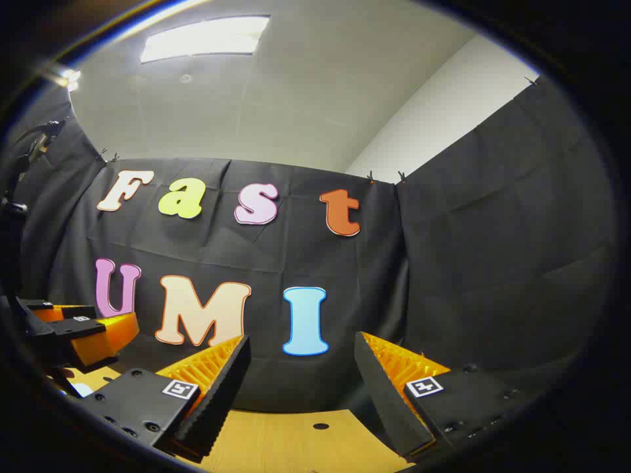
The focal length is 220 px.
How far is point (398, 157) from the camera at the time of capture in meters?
1.582

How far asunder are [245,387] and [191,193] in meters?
0.940

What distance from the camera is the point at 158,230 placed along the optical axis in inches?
26.55

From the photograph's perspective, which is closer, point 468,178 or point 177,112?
point 468,178

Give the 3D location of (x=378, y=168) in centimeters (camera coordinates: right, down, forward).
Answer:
(61.6, -74.4, 185.1)

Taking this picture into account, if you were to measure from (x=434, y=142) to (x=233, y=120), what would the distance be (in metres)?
1.932

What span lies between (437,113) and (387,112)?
29.30 inches

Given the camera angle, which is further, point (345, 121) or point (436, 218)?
point (345, 121)

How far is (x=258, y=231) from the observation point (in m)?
0.823

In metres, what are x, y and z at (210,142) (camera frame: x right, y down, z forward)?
(-1.228, -1.271, 2.004)

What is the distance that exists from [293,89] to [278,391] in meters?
2.415

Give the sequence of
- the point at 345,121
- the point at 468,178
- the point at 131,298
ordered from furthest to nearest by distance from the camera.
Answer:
the point at 345,121 > the point at 468,178 > the point at 131,298

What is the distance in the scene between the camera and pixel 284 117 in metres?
1.845

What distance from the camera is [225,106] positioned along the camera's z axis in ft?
5.139

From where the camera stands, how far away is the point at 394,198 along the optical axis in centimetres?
113.5

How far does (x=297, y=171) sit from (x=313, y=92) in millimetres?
1295

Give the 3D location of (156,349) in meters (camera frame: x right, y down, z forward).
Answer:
(-0.559, 0.456, 0.468)

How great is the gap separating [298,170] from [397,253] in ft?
2.294

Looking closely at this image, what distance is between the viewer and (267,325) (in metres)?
0.654

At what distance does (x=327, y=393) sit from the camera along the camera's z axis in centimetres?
57.4

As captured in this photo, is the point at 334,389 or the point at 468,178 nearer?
the point at 334,389

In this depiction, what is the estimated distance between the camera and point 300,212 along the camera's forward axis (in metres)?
0.922

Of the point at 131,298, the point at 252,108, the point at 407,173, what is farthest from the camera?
the point at 252,108
